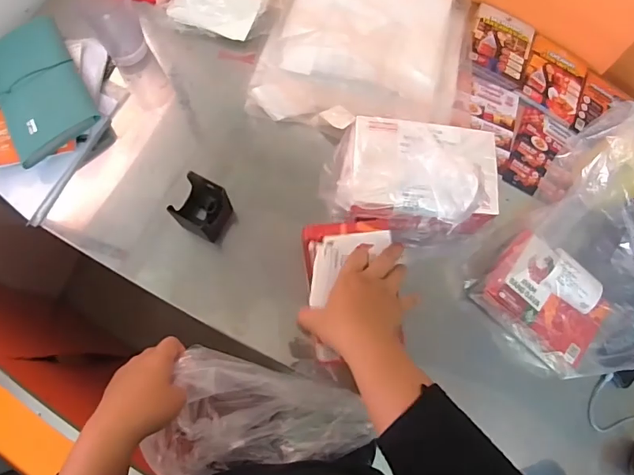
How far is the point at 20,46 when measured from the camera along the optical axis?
26.08 inches

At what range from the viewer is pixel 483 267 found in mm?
641

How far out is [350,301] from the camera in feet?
1.715

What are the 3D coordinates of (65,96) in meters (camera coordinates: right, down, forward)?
(-0.378, -0.220, 0.643)

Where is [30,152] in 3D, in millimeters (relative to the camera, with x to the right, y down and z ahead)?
(-422, -132, 621)

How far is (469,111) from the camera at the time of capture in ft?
2.295

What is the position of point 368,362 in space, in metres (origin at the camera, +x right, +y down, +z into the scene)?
(0.052, 0.125, 0.472)

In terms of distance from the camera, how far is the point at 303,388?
1.793ft

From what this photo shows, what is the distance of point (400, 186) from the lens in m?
0.544

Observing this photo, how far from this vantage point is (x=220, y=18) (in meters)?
0.630

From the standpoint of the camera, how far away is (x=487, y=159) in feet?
1.858

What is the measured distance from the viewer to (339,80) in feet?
2.318
